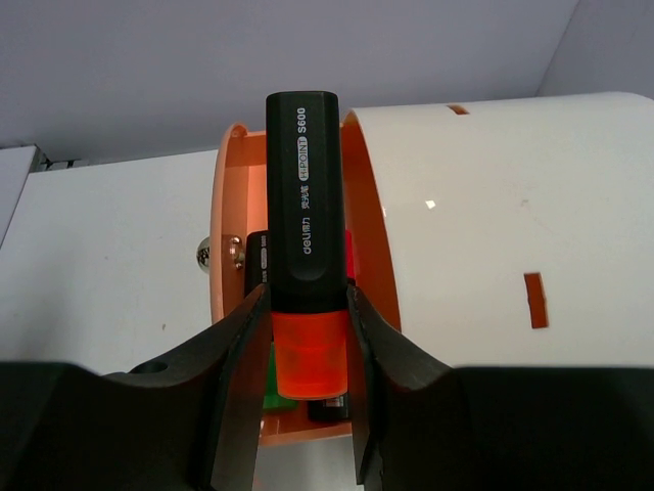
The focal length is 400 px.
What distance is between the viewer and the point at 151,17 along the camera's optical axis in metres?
0.446

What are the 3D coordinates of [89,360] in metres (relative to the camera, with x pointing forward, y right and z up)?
(0.398, -0.239, -0.109)

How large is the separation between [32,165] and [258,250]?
1.645 feet

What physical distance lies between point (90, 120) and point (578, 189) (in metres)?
0.591

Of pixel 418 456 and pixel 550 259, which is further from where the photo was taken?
pixel 550 259

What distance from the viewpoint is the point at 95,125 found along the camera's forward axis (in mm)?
551

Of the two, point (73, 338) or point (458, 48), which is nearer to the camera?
point (73, 338)

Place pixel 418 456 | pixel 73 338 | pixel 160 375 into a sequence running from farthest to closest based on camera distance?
pixel 73 338 → pixel 160 375 → pixel 418 456

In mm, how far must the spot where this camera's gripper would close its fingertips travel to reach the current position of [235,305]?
51

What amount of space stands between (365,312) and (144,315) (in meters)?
0.373

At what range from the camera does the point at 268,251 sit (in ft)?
0.453

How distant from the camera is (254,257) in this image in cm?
22.1

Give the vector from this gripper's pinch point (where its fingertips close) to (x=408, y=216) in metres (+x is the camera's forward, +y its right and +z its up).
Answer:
(0.017, 0.040, 0.031)

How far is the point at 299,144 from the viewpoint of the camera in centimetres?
12.9

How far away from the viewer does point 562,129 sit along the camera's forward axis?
0.644ft

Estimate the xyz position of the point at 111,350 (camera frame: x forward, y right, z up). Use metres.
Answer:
(0.403, -0.219, -0.100)

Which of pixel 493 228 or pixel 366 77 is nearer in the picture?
pixel 493 228

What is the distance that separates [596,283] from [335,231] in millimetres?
110

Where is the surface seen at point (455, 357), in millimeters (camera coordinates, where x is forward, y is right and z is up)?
(154, 49, -41)

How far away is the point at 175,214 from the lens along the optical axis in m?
0.491

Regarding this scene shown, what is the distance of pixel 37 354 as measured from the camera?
15.90 inches

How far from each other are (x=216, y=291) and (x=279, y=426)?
0.230 ft

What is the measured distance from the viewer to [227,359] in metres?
0.081

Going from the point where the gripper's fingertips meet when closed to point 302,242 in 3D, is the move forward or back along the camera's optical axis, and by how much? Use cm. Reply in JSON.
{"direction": "back", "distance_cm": 1.9}

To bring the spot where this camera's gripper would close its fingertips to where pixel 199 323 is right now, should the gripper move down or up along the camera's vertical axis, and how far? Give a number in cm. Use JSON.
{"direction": "down", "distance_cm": 5.8}

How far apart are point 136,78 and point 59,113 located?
123 millimetres

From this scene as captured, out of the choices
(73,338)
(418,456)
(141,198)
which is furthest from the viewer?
(141,198)
